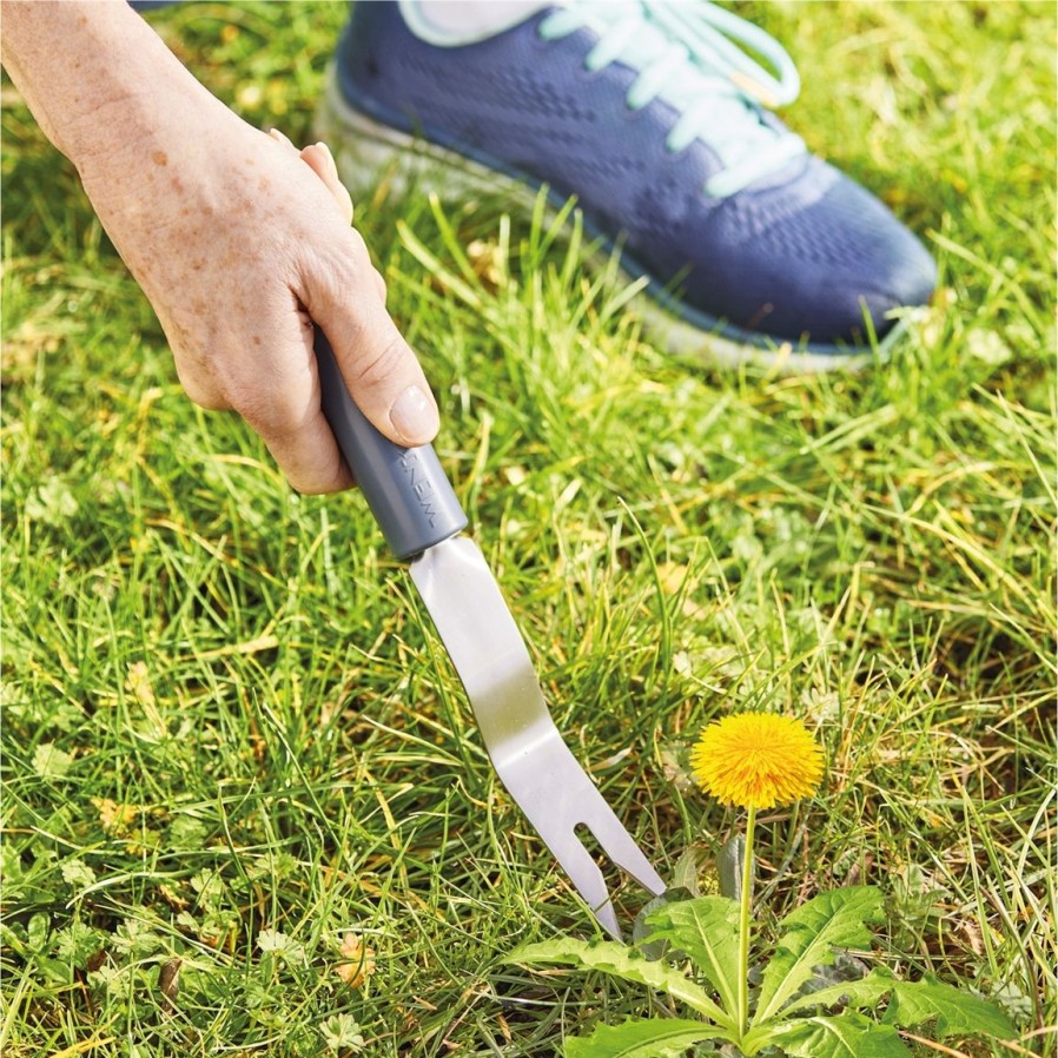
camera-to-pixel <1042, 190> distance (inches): 31.3
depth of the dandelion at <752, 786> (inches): 20.2
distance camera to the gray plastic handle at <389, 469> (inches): 21.0
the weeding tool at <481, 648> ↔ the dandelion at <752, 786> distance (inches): 3.5
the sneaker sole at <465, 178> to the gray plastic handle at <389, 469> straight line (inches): 11.2
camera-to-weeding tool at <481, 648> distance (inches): 21.5
